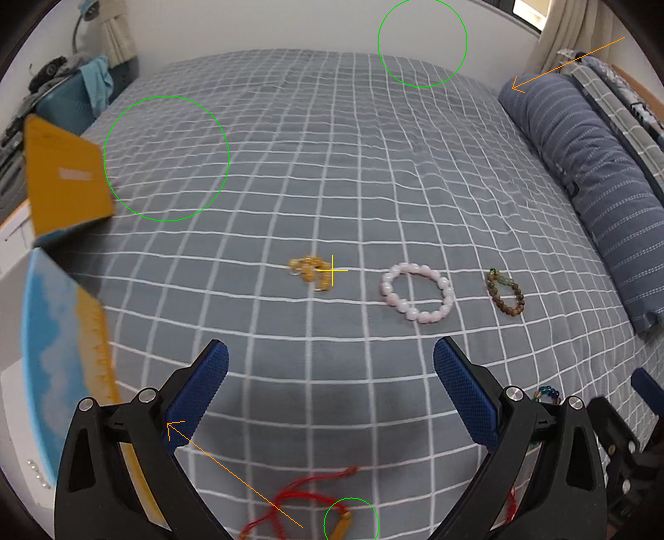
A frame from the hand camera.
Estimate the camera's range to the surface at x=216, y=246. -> approximately 259 mm
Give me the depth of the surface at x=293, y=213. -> approximately 297 mm
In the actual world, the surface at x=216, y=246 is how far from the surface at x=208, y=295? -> approximately 61 mm
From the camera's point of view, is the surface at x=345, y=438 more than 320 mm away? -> no
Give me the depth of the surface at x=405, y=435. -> approximately 170 mm
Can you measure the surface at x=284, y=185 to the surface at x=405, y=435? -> approximately 318 mm
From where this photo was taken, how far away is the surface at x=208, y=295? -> approximately 225 mm
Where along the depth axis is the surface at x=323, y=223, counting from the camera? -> approximately 290 mm
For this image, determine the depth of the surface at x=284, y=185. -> approximately 326 mm
